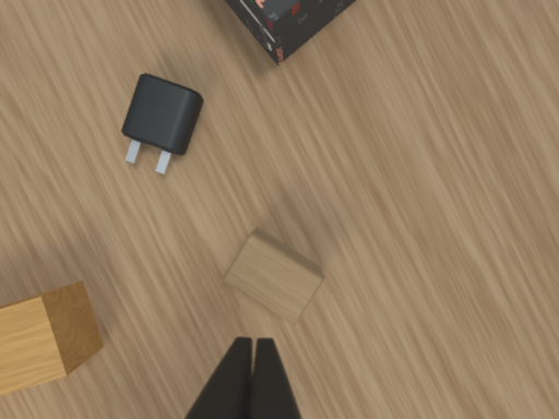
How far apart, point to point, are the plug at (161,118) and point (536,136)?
Around 25.3 cm, point to point.
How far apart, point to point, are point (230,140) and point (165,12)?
Around 10.1 cm, point to point.
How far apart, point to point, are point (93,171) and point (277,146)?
Around 13.3 cm, point to point.
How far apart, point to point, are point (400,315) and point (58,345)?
Around 22.3 cm, point to point.
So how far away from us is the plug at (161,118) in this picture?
27.2 cm, roughly.
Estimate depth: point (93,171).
It's roughly 30.1 cm from the lens.
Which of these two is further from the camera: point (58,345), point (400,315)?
Point (400,315), by depth.
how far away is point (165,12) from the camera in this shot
Roughly 29.5 cm from the viewpoint.
